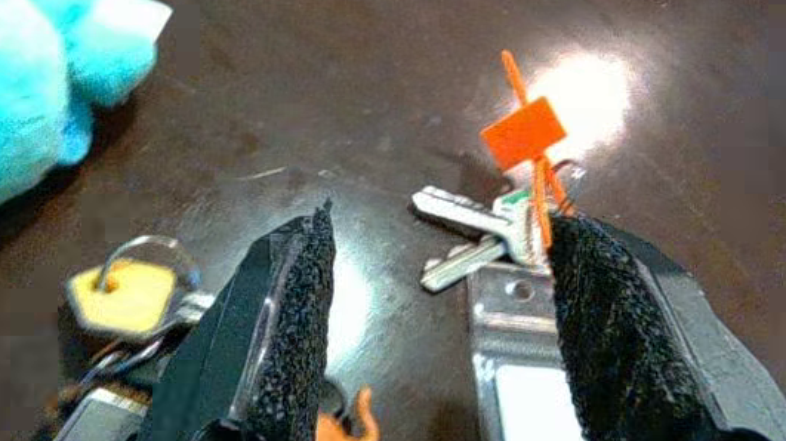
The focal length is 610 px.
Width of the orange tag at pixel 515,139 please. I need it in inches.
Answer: Approximately 0.5 in.
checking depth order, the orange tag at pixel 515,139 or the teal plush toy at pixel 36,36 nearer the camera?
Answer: The teal plush toy.
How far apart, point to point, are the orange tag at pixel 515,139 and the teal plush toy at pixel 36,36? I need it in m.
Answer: Approximately 0.120 m.
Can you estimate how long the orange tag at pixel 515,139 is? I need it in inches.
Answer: Approximately 0.8 in.
